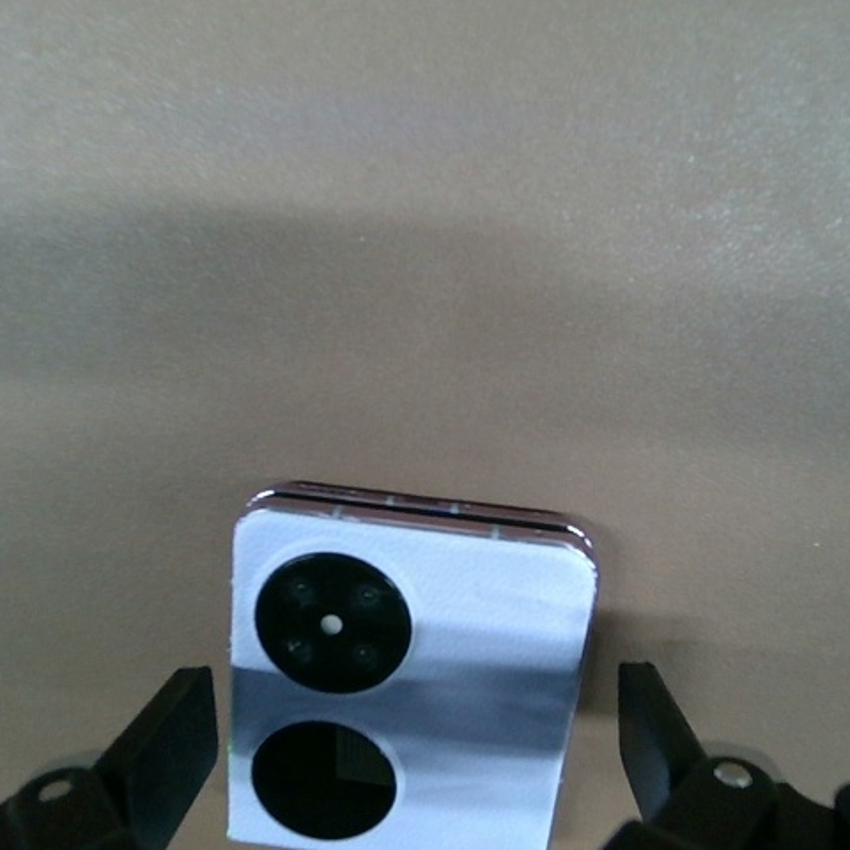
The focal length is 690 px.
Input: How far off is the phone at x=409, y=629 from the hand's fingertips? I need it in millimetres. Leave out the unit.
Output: 36
